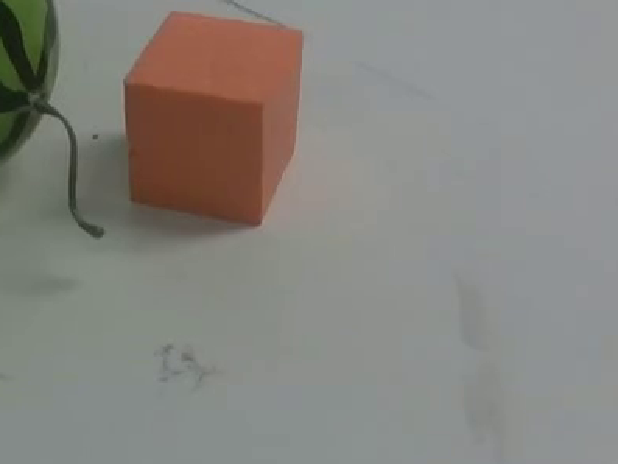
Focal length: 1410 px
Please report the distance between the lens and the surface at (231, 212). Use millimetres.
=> Around 349 millimetres.
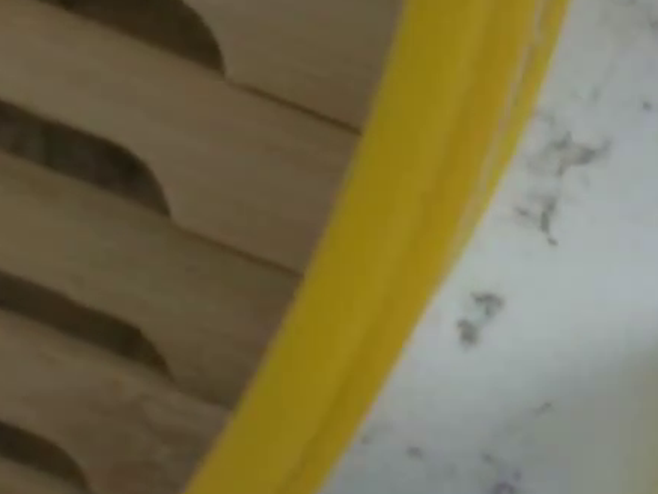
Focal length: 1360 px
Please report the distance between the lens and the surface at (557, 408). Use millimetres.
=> Around 152 millimetres.
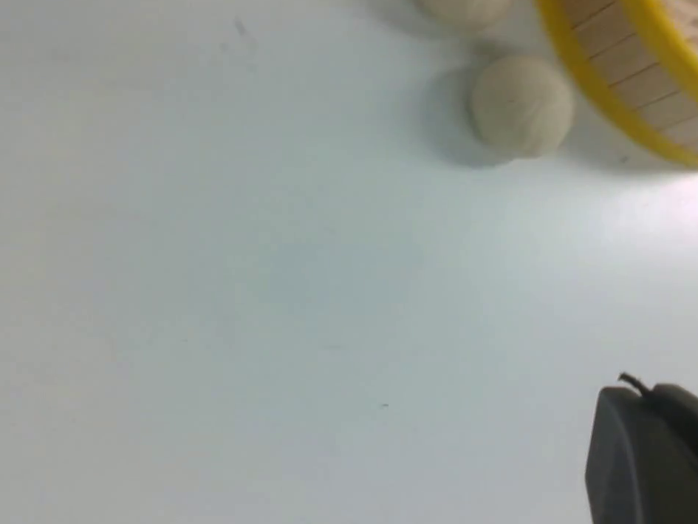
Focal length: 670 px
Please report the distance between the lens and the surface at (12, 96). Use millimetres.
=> Around 262 millimetres.
